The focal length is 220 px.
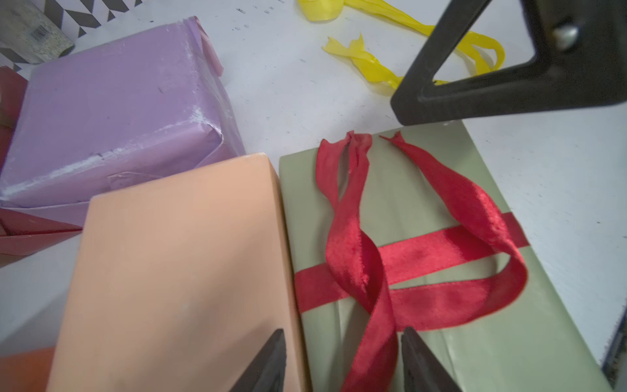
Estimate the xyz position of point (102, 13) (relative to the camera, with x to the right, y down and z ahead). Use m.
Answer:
(-0.372, -0.297, 0.365)

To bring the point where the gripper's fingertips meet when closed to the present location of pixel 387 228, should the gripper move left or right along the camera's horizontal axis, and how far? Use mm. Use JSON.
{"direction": "right", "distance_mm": 34}

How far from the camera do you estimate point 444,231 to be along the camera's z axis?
11.9 centimetres

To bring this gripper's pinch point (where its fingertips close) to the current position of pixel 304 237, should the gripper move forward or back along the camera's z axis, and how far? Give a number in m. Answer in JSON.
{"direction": "forward", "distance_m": 0.034}

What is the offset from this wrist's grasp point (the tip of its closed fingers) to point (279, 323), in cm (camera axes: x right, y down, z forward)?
(-2.5, 0.6, 1.7)

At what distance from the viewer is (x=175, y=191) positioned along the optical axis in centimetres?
14.5

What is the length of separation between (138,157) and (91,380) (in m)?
0.120

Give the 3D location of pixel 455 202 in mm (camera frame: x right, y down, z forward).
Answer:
(70, -2, 119)

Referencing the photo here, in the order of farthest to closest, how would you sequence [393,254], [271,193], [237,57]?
1. [237,57]
2. [271,193]
3. [393,254]

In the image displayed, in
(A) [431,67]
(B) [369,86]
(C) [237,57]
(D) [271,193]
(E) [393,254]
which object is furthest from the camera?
(C) [237,57]

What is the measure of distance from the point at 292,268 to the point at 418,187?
0.088 metres

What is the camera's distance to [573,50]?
68mm

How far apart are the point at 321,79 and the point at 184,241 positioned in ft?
0.753

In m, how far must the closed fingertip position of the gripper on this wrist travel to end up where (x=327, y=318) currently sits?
0.018

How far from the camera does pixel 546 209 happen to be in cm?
19.2

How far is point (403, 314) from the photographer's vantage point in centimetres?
10.7

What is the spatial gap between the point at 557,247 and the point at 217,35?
1.522 ft

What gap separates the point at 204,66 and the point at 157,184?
0.365 feet

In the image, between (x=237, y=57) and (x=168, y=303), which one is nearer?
(x=168, y=303)

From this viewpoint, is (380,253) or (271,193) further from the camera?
(271,193)

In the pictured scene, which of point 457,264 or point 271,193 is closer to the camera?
point 457,264

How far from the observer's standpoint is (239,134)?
0.766ft

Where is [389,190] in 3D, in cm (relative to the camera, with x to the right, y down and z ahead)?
(3.7, -0.8, 13.1)

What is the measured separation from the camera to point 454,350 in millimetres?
101

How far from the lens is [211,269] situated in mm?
124

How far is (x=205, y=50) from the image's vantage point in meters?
0.213

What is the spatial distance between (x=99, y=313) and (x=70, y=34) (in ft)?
1.522
